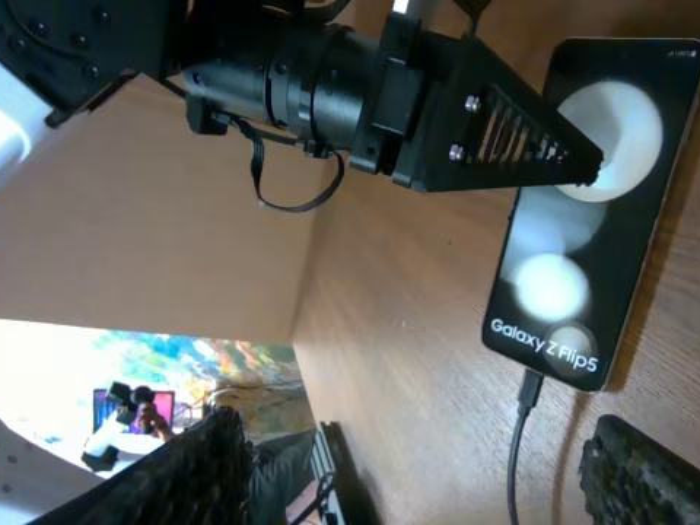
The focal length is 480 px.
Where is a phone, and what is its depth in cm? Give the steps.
Pixel: (621, 80)
Edges: (544, 372), (634, 40)
Apparent span = sqrt((634 - 544)^2 + (372 - 40)^2) = 344 px
Physical span: about 17.2 cm
Distance = focal length * physical span / apparent span = 480 * 17.2 / 344 = 24.0 cm
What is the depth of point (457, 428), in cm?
34.6
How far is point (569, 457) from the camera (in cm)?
24.5
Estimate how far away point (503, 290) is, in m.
0.279
